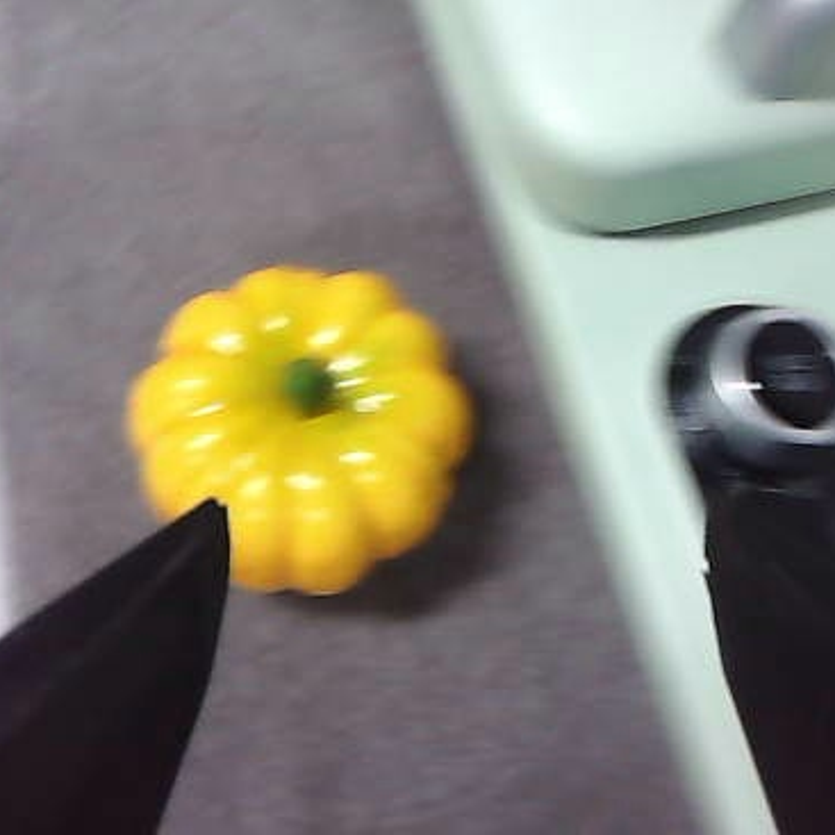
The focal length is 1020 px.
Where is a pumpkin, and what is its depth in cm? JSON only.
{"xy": [301, 424], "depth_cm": 23.9}
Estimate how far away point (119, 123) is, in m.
0.328
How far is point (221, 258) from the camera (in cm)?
31.1
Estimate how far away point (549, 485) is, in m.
0.289
